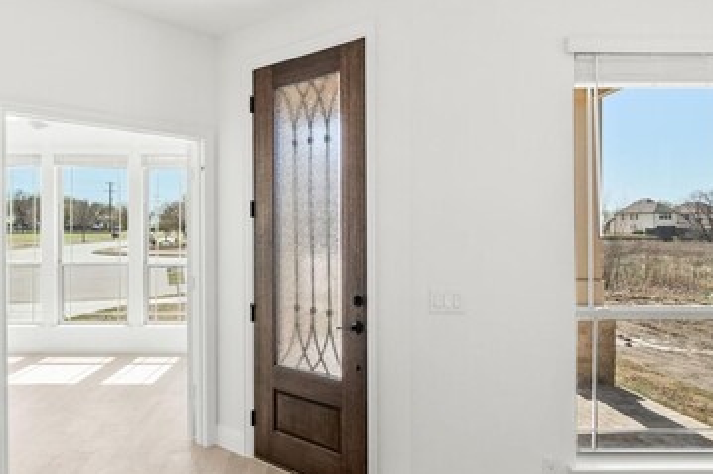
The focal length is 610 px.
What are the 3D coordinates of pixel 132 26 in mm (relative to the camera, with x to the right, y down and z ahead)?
(-1295, -1212, 3431)

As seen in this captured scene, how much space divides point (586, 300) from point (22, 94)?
299cm

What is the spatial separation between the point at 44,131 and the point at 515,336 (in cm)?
569

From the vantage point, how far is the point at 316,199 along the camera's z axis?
339cm

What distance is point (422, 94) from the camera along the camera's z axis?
2923mm

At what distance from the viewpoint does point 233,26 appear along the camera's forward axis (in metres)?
3.69

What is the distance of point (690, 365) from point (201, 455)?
2787mm

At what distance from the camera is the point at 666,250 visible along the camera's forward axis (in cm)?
315

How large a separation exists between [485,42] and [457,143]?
0.50 metres

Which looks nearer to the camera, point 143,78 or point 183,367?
point 143,78

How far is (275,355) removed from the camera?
143 inches

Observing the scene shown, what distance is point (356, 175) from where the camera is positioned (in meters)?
3.13

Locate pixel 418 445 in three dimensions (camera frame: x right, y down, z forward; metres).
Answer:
(0.28, 0.99, 2.95)

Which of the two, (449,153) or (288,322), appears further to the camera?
(288,322)

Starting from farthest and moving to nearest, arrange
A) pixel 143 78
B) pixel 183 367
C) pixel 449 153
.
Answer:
1. pixel 183 367
2. pixel 143 78
3. pixel 449 153

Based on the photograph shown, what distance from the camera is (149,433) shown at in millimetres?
4151

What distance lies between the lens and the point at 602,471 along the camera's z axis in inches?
117

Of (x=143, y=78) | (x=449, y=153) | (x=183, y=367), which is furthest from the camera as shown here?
(x=183, y=367)

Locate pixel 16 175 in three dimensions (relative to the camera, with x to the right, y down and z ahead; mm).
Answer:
(-3783, -686, 6580)

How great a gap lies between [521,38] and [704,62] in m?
0.87

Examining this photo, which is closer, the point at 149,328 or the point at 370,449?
the point at 370,449

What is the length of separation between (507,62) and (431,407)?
1.67 metres

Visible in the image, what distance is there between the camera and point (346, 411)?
321 centimetres
